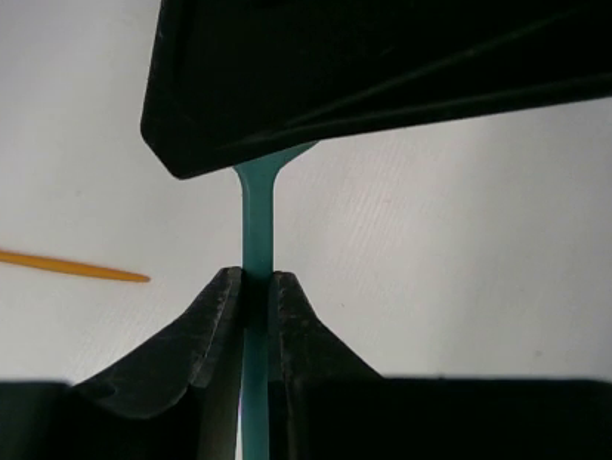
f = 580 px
**Estimate the distance that separates the spot at 123,117 and the teal spoon at 255,209.**
0.325 metres

**Farther one, the teal spoon at 255,209 or the spot at 14,203?**
the spot at 14,203

**Camera distance of the spot at 359,277?**
0.397 metres

**Please report the distance between the lens and the spot at 24,5.**
0.451 metres

**For the spot at 416,419 and the spot at 124,93, whose distance to the camera is larger?**
the spot at 124,93

**Using depth, how far is the spot at 124,93 from the spot at 14,203?**
0.115 metres

